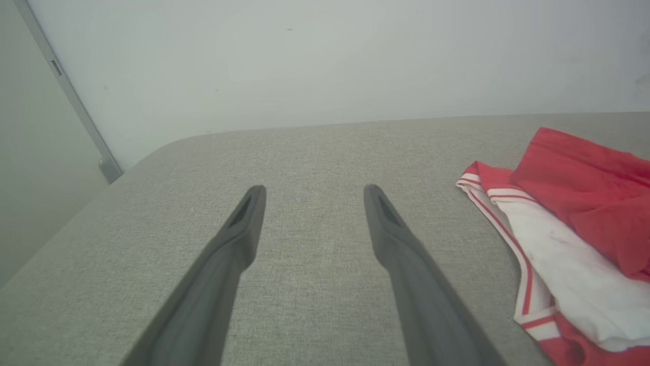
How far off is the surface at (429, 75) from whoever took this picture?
23.2 inches
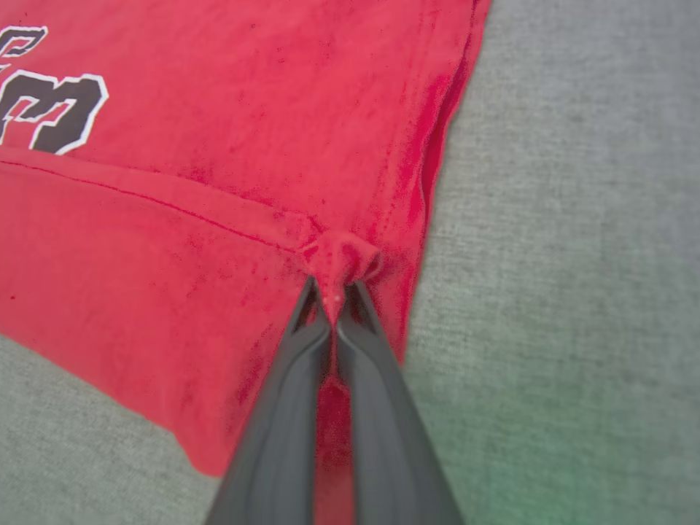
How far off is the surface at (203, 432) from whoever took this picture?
3.9 inches
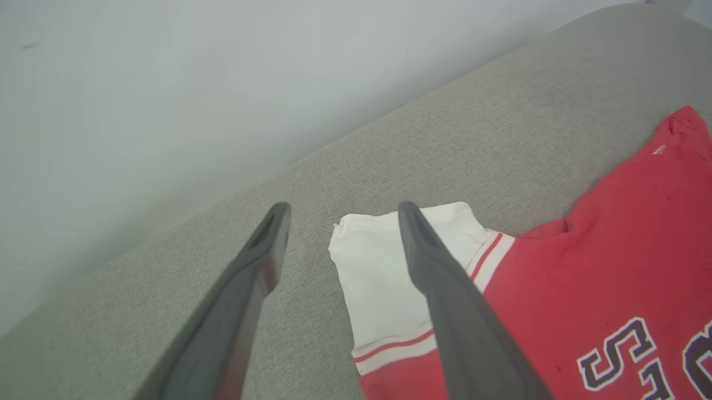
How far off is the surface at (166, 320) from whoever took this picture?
9.4 inches
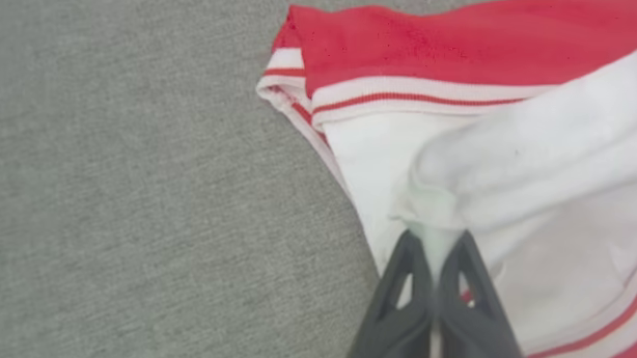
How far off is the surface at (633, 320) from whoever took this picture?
6.2 inches
